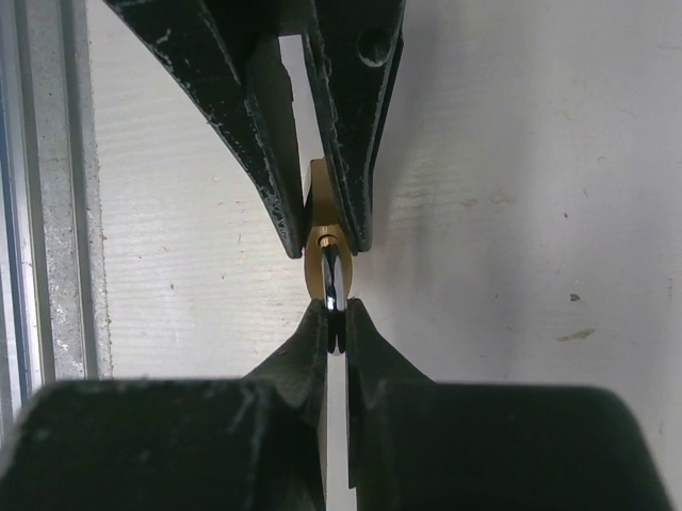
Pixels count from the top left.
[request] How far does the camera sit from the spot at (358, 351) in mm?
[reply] 94 millimetres.
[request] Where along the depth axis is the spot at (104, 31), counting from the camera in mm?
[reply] 211 millimetres.
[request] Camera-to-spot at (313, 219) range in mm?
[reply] 145 millimetres.
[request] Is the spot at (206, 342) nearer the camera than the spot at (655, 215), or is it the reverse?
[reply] The spot at (655, 215).
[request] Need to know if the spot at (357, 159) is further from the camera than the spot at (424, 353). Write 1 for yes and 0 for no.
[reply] 0
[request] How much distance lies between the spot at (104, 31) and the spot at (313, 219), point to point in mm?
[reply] 167 millimetres.
